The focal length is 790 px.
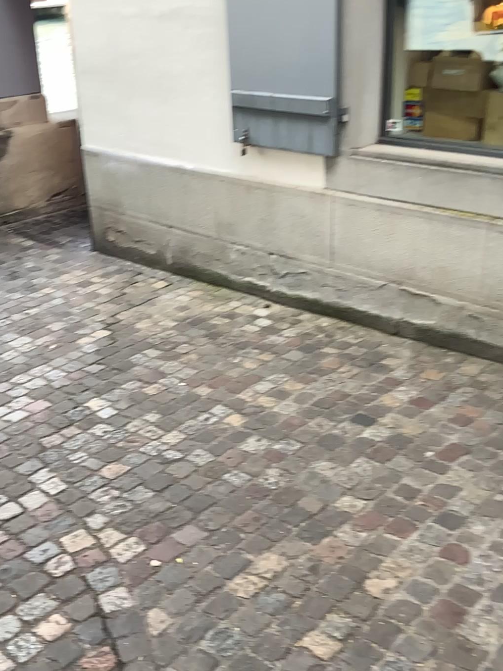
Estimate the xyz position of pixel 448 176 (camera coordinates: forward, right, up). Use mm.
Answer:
(3477, 859, 692)

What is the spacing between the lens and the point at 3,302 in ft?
15.2

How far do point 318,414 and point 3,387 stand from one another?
1474mm

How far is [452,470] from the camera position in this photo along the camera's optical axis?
2789 millimetres

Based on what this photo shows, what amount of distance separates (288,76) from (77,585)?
2543 millimetres

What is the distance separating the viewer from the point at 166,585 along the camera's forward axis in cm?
229

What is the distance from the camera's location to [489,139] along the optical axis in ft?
12.6

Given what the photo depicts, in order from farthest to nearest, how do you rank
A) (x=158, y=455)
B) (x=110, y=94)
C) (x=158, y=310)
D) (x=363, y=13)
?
(x=110, y=94) → (x=158, y=310) → (x=363, y=13) → (x=158, y=455)

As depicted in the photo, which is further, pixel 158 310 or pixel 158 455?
pixel 158 310

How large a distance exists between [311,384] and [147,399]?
28.3 inches

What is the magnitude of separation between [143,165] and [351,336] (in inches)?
68.8

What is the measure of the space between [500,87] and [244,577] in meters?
2.68

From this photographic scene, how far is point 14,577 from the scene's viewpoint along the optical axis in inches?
93.0

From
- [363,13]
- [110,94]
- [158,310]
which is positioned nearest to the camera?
[363,13]

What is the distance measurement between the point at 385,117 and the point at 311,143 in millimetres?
449

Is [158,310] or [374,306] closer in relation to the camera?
[374,306]

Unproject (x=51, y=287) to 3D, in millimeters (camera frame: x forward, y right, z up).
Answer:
(4858, -1237, 293)

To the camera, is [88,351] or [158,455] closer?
[158,455]

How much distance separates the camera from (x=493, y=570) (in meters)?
2.28

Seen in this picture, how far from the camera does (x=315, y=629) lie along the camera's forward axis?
82.3 inches

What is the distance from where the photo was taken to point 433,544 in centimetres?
241

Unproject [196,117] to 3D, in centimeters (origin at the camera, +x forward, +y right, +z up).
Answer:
(437, -31, 120)

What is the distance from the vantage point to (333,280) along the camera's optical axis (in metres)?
4.04
